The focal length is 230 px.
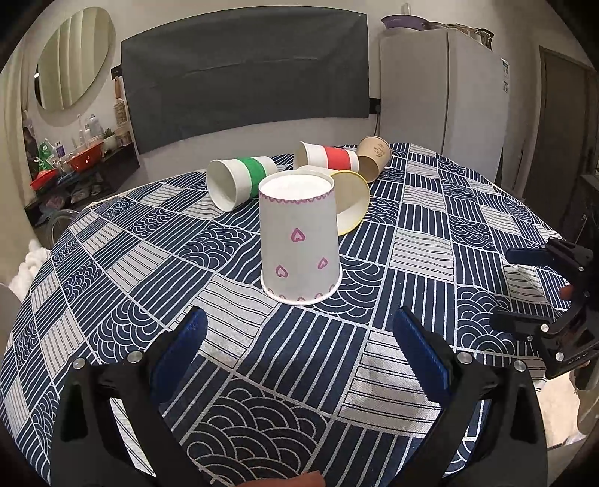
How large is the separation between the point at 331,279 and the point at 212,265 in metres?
0.121

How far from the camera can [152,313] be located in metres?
0.174

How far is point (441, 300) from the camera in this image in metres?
0.174

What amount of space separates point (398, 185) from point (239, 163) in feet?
0.850

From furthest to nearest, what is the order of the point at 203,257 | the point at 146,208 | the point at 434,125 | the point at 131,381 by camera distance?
the point at 434,125
the point at 146,208
the point at 203,257
the point at 131,381

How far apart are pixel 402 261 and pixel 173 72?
1.083 meters

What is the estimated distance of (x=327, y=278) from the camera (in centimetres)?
17.8

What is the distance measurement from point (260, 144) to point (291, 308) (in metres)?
0.964

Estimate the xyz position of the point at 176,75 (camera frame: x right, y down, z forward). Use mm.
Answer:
(-521, -718, 682)

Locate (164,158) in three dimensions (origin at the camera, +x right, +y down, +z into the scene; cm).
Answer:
(-62.7, -40.1, 88.8)

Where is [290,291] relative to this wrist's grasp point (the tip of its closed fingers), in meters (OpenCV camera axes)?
(-0.006, 0.002, 0.048)

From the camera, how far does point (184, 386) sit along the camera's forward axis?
125mm

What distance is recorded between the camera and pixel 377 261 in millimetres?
218

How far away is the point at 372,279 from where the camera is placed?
0.201 m

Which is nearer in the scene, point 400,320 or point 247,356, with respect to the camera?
point 400,320

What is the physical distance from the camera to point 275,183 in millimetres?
156

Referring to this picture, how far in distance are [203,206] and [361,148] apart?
0.273 m

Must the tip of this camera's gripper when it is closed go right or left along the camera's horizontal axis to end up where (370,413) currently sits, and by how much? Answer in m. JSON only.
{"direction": "right", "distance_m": 0.045}

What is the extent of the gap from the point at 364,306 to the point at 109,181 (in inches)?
36.35

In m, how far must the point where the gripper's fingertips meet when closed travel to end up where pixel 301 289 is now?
0.045

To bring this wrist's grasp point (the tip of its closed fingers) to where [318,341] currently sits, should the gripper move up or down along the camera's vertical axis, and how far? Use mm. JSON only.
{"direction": "down", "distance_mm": 36}

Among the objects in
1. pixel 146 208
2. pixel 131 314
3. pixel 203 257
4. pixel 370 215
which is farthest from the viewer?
pixel 146 208

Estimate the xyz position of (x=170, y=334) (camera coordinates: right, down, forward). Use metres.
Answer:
(-0.054, 0.038, 0.080)

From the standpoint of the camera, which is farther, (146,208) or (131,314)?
(146,208)

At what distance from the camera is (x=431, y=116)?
698mm

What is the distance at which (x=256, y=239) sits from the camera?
25.5 cm
